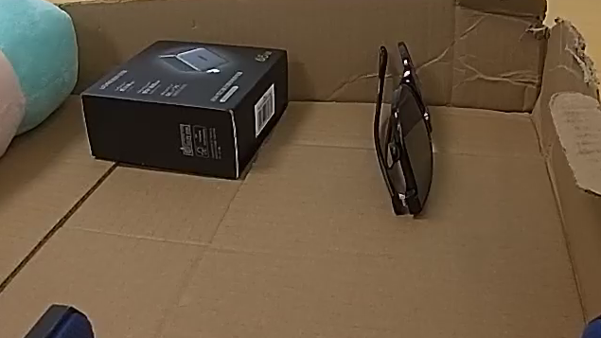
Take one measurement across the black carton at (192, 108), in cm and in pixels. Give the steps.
Physical span: about 12.3 cm
Edge pixels: (81, 98), (279, 116)
Apparent span = sqrt((279 - 81)^2 + (116 - 98)^2) = 199 px
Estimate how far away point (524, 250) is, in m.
0.26
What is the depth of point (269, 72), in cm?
35.9
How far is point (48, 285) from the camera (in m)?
0.24
